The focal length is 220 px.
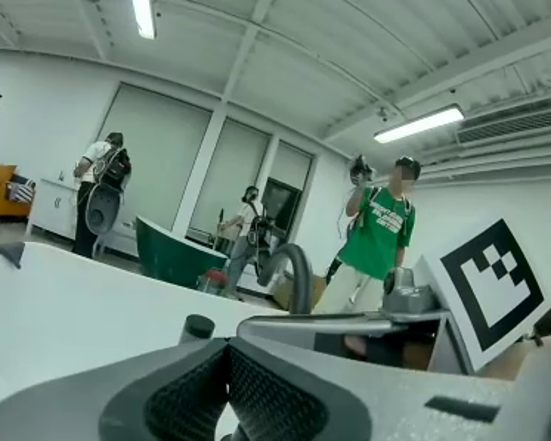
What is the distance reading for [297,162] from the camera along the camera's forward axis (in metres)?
3.873

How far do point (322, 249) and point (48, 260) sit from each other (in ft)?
12.402

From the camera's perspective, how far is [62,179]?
216.2 centimetres

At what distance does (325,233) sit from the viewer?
3946 millimetres

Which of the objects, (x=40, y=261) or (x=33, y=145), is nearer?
(x=40, y=261)

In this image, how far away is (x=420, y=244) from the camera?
11.291 ft

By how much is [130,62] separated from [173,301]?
3550 millimetres

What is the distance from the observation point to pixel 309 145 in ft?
12.634

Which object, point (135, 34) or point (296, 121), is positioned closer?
point (135, 34)

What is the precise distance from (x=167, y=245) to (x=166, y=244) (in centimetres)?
2.4

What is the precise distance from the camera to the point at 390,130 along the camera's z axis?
2.659 meters

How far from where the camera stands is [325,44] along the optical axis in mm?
2027

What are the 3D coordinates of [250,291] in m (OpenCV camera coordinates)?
(-0.367, 1.107, 3.370)

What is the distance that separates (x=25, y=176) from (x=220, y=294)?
3.383m

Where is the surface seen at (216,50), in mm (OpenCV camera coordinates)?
(-637, -2159, 2375)

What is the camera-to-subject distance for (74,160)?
234.0 cm

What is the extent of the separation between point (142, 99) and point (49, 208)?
2.125m

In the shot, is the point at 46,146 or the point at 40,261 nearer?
the point at 40,261

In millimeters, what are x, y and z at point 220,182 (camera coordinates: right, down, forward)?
(-825, -601, 3340)

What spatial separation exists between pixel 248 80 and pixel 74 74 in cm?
277.0

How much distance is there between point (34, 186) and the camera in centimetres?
199.2
